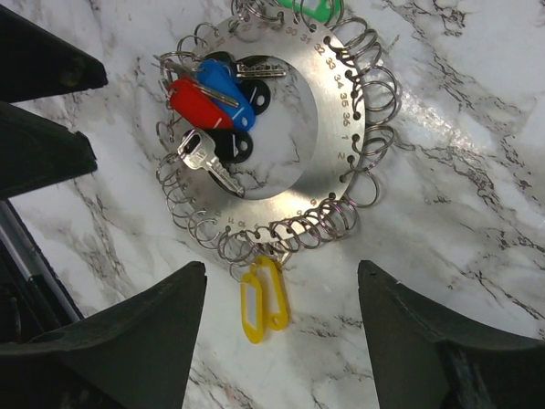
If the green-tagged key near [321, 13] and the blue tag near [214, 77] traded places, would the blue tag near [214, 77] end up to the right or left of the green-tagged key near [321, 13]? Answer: right
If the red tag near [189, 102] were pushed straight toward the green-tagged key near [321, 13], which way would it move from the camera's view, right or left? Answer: right
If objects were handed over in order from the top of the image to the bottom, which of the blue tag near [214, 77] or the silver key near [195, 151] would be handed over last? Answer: the silver key
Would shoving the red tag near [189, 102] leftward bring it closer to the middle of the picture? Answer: no
